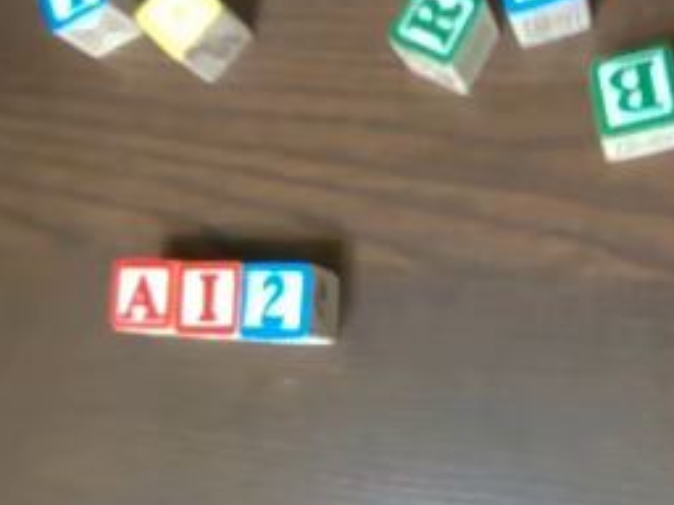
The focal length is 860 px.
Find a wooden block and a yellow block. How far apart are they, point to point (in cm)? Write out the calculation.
Wooden block: at (443, 38), depth ≈ 32.7 cm
Yellow block: at (180, 11), depth ≈ 35.7 cm
Difference across the image ≈ 11.3 cm
Depth difference = 35.7 - 32.7 = 3.0 cm
Straight-line distance = √(difference across the image² + depth difference²) = √(11.3² + 3.0²) = 11.7 cm
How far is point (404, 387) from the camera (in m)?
0.354
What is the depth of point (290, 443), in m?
0.365
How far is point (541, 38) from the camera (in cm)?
34.3
